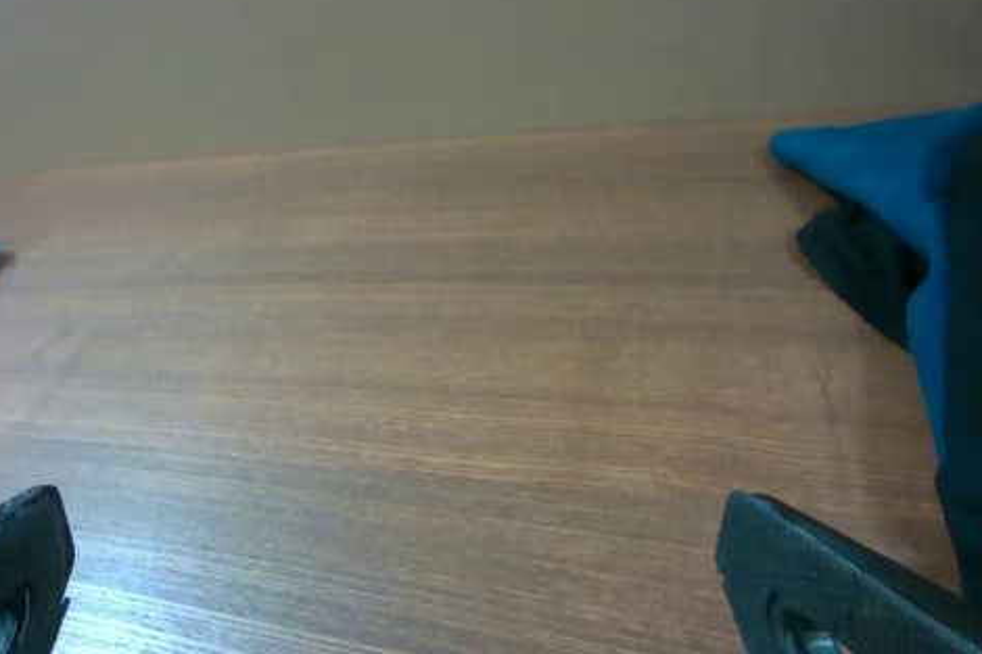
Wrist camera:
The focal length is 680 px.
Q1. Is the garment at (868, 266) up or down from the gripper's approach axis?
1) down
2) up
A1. 1)

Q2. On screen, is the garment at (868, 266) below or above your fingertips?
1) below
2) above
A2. 2)

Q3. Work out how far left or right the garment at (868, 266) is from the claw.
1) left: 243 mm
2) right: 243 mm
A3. 2)

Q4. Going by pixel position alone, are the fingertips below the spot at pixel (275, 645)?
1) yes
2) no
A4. 2)

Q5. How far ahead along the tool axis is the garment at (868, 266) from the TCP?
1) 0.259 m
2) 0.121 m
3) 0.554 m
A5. 1)

